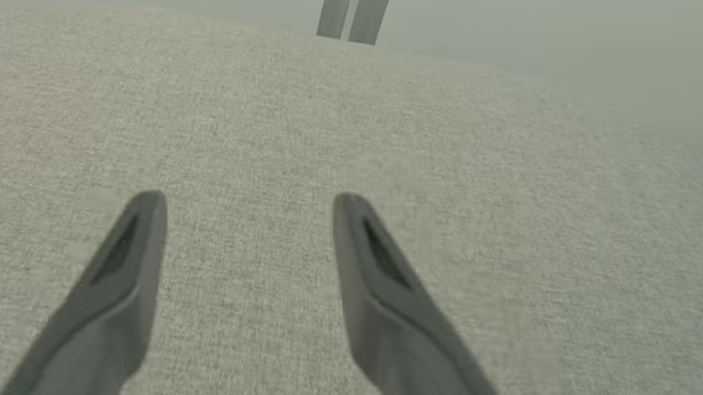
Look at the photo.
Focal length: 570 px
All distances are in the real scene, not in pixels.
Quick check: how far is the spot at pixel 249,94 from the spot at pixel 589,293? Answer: 19.8 centimetres.
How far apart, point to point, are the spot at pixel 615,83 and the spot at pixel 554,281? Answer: 63.2 centimetres.
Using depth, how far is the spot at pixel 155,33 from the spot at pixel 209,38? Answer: 3.8 centimetres.
